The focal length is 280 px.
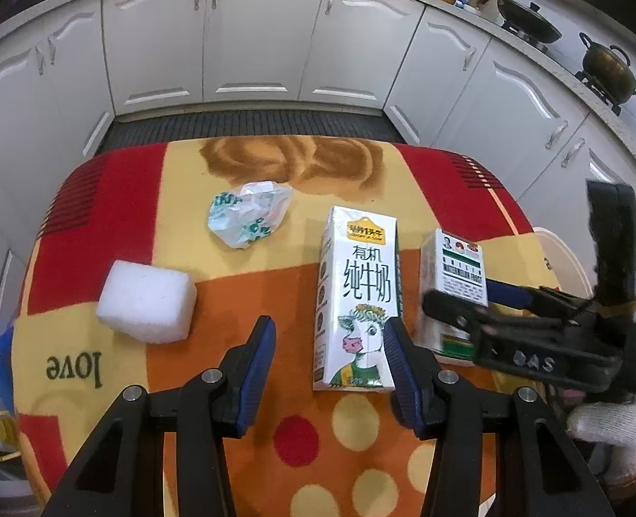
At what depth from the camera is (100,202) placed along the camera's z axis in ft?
0.641

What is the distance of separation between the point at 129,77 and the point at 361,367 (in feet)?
4.554

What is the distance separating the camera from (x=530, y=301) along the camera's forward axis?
172 mm

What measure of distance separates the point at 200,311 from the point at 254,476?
0.366 feet

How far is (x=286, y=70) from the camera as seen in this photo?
104.8 centimetres

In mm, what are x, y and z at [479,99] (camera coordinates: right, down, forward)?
(557, -556, 730)

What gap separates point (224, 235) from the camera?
186mm

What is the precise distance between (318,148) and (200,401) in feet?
0.883

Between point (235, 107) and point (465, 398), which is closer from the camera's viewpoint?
point (465, 398)

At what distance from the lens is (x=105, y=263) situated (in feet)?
0.559

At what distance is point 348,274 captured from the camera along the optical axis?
163 mm

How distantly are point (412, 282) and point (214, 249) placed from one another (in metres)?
0.156

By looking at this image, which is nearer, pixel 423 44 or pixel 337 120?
pixel 423 44

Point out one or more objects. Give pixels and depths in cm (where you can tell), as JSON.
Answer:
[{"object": "wok", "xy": [530, 19]}, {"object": "white foam block", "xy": [148, 301], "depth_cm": 13.7}, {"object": "pot", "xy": [609, 68]}, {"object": "crumpled plastic wrapper", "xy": [249, 213], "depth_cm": 18.5}, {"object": "white milk carton", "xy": [360, 297], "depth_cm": 15.7}, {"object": "cloth", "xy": [261, 415]}]

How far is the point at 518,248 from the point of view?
0.272m

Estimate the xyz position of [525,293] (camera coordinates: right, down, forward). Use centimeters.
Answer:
(16.7, 2.9, 17.7)

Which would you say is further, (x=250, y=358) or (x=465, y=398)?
(x=250, y=358)

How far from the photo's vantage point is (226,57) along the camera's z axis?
2.995 feet
